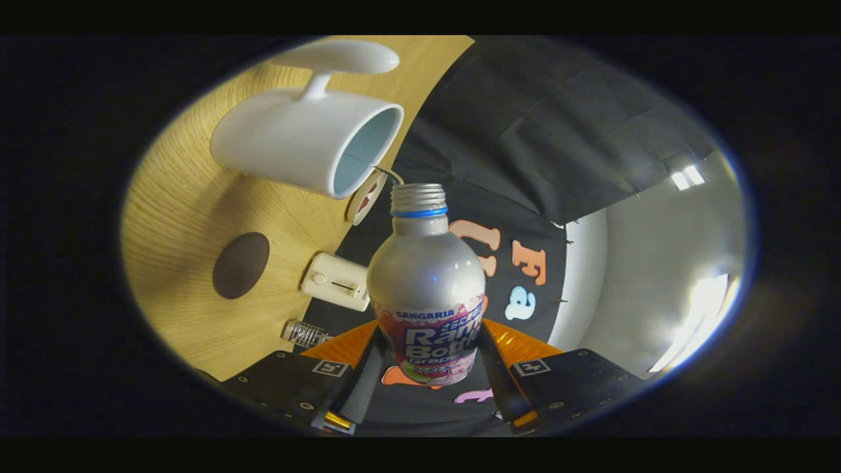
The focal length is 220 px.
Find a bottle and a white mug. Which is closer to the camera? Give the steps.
Bottle: pixel (424, 268), depth ≈ 9.2 cm
White mug: pixel (305, 136), depth ≈ 6.9 cm
Compare the depths: 6.9 < 9.2
Closer to the camera: white mug
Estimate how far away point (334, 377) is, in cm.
6.5
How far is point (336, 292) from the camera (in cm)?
47.6
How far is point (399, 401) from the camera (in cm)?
67.6
